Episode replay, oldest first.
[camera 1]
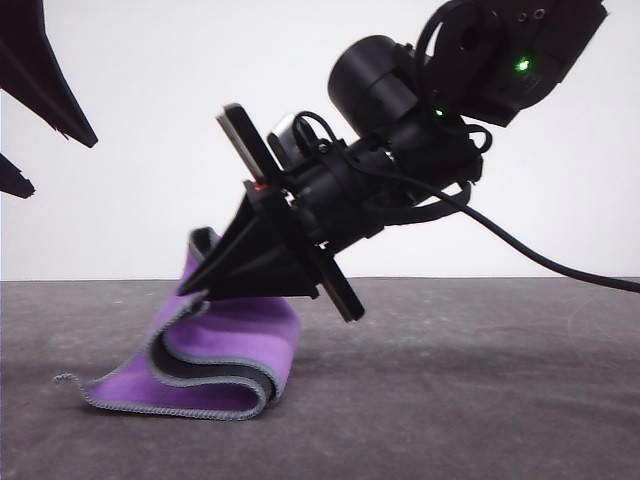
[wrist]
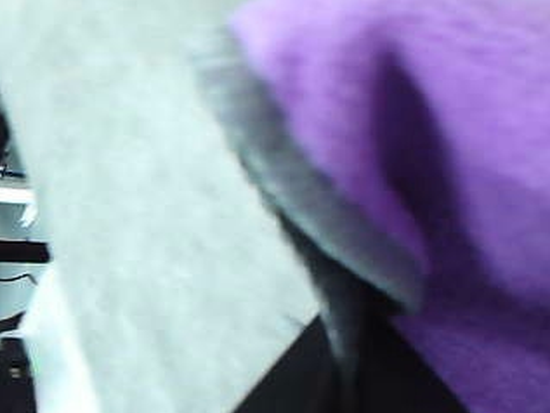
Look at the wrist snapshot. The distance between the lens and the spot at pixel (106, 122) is 37.1 centimetres.
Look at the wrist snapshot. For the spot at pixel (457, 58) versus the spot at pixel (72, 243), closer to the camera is the spot at pixel (457, 58).
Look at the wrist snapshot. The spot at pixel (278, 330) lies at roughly 23.9 centimetres from the camera.
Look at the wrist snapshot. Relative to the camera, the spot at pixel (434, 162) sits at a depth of 11.1 centimetres.
